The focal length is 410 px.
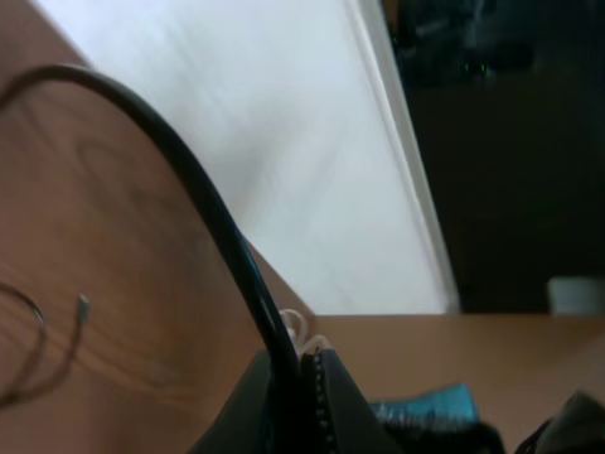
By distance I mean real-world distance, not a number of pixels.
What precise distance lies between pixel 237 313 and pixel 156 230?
0.875 feet

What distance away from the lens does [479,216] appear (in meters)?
1.098

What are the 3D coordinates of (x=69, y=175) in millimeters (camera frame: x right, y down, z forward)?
(-294, -65, 511)

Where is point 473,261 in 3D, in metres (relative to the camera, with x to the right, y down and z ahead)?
(0.429, 0.087, 1.034)

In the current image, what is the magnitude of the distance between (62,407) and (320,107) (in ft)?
1.617

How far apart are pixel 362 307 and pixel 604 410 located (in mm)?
848

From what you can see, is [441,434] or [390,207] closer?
[441,434]

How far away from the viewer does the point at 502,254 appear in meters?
1.021

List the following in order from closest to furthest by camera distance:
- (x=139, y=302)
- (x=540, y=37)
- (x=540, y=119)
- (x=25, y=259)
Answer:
(x=25, y=259) < (x=139, y=302) < (x=540, y=119) < (x=540, y=37)

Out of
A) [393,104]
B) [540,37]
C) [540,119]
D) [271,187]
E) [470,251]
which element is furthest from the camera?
[540,37]

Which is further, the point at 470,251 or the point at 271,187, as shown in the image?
the point at 470,251

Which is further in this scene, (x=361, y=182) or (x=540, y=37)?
(x=540, y=37)

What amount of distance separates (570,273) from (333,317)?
59.1cm

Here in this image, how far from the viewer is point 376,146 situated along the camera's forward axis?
600mm

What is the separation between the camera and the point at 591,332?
34.48 inches

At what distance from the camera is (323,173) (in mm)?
666

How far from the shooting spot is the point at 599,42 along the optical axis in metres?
2.673

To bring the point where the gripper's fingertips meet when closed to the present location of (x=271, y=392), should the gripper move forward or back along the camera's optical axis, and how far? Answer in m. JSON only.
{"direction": "back", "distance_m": 0.019}

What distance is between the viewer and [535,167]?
1.147 metres

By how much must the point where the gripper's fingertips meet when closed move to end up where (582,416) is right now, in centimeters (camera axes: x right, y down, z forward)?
(17.1, 8.1, 15.1)

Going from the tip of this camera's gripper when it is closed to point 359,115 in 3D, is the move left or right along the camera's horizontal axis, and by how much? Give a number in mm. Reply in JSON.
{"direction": "right", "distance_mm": 80}

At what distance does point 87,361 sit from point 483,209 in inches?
38.89

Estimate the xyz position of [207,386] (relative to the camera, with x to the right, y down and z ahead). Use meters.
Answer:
(-0.168, 0.281, 0.719)

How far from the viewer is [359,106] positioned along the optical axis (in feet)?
1.788

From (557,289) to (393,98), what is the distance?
0.697 meters

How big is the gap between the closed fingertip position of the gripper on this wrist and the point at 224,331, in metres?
0.722

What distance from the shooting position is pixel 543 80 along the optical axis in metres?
1.335
